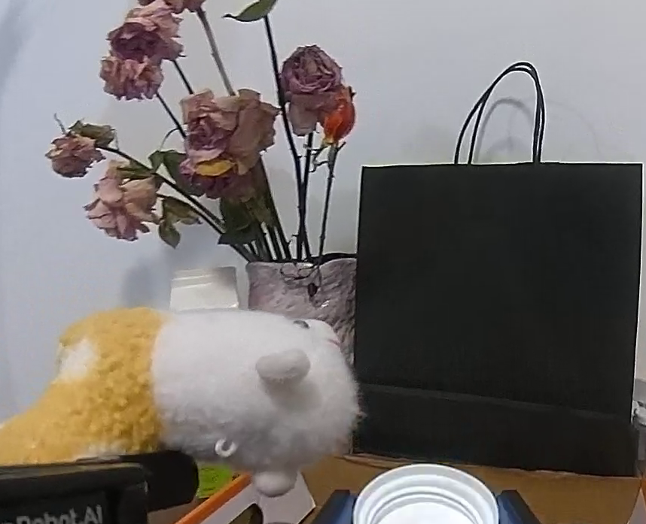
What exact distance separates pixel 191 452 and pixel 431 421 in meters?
0.342

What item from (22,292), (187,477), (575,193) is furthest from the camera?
(22,292)

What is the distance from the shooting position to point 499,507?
4.64 inches

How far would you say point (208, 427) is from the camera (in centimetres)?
16.8

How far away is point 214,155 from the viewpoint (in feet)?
1.500

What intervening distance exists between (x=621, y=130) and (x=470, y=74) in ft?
0.542

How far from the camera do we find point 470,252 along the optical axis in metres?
0.457

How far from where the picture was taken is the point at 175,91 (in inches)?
30.10

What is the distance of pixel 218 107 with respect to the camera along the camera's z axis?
0.444 m

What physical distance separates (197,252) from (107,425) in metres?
0.604

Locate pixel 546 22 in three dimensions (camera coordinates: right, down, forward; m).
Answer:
(0.214, -0.259, 0.511)

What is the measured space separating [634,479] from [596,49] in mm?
413

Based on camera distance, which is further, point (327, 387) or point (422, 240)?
point (422, 240)

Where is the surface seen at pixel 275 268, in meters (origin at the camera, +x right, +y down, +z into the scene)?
(-0.044, 0.006, 0.527)

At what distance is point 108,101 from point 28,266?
36.0 cm

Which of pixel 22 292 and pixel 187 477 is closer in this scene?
pixel 187 477

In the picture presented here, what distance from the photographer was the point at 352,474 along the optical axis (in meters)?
0.483

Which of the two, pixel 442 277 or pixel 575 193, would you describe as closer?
pixel 575 193

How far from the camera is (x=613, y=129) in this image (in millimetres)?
485

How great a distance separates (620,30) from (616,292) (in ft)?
0.944

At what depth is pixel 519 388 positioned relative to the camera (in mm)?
432

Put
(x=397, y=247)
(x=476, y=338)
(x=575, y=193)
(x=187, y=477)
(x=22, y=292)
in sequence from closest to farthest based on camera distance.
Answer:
(x=187, y=477), (x=575, y=193), (x=476, y=338), (x=397, y=247), (x=22, y=292)

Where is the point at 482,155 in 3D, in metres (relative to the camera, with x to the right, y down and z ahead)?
(0.159, -0.114, 0.554)
